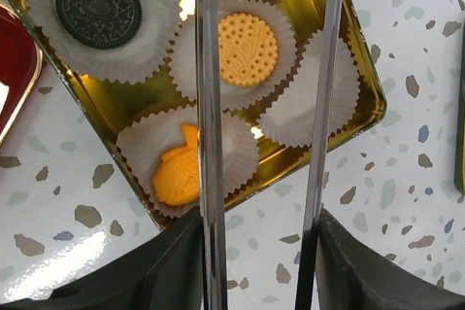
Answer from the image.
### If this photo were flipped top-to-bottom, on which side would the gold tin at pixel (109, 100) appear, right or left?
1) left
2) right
1) left

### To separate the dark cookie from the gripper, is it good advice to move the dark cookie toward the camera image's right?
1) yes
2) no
2) no

